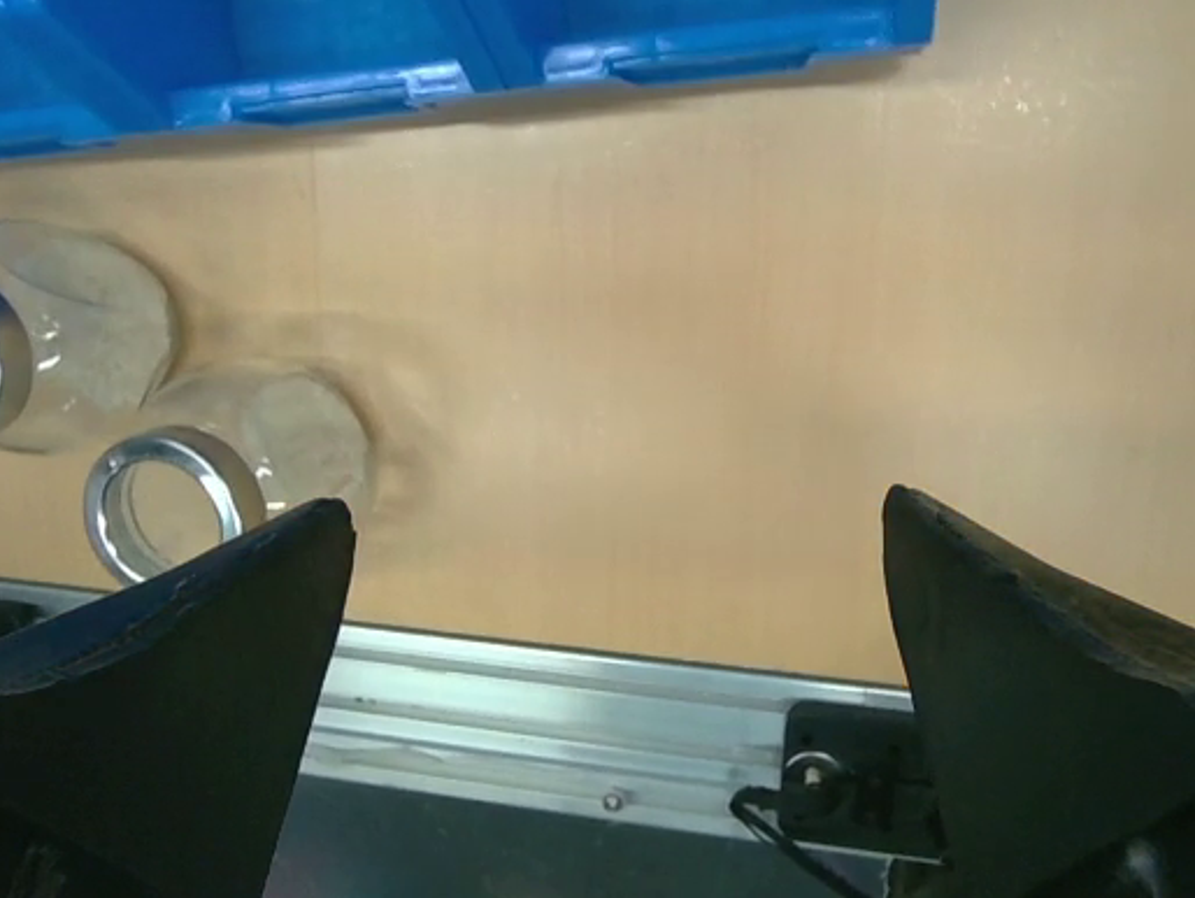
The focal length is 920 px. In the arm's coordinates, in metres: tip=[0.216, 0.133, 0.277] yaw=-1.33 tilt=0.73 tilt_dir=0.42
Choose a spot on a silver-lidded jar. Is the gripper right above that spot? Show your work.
Silver-lidded jar: at (33, 331)
Going straight down, the gripper lands at: (729, 350)
Offset right in the image ≈ -0.264 m
Offset up in the image ≈ 0.015 m
Image right, in the arm's axes = (cos(yaw), sin(yaw)) = (cos(-1.33), sin(-1.33)) = (0.238, -0.971)
Image up, in the arm's axes = (-sin(yaw), cos(yaw)) = (0.971, 0.238)
Move = offset right × image right + offset up × image up = -0.264 × (0.238, -0.971) + 0.015 × (0.971, 0.238) = (-0.048, 0.260) m
Goal = tip + move = (0.216, 0.133) + (-0.048, 0.260) = (0.168, 0.393) m
Distance to move = √((-0.048)² + 0.260²) = 0.264 m
Lined up (within 0.02 m)? 0.264 ≥ 0.02, so no
